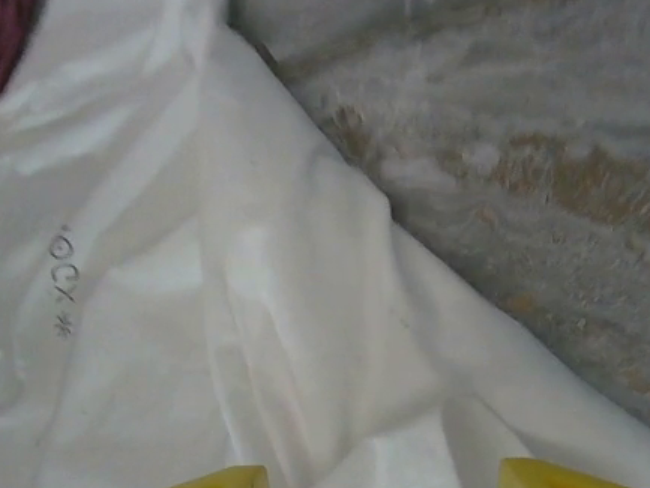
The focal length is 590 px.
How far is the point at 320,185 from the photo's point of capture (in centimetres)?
25.7

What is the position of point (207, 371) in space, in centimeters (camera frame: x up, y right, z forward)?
(-6.3, -5.8, 29.4)

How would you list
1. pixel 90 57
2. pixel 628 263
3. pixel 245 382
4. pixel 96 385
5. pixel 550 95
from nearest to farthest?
pixel 628 263
pixel 550 95
pixel 245 382
pixel 96 385
pixel 90 57

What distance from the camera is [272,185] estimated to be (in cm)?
25.9

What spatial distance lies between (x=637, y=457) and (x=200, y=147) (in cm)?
23.0

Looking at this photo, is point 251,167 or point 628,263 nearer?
point 628,263

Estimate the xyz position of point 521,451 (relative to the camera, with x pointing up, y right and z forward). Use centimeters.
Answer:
(-7.0, 6.6, 19.0)

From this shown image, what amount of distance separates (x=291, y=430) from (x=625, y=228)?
15.3cm

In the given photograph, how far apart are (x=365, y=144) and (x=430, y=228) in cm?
5.6

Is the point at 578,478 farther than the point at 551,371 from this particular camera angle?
No

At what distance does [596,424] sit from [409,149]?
0.138 meters

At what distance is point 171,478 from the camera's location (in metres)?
0.291

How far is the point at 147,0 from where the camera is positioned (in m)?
0.397

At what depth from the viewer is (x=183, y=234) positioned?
32.4cm

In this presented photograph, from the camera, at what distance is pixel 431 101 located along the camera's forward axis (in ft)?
0.862

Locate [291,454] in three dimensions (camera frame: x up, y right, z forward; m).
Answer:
(-0.087, -0.013, 0.240)

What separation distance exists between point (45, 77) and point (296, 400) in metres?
0.306

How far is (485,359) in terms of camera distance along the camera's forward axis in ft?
0.695

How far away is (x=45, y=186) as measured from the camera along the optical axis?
1.345 ft

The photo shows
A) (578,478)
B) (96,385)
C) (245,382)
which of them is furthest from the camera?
(96,385)

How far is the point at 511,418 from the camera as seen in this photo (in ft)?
0.656

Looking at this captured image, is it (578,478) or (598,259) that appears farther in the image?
(598,259)

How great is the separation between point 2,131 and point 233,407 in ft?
1.001
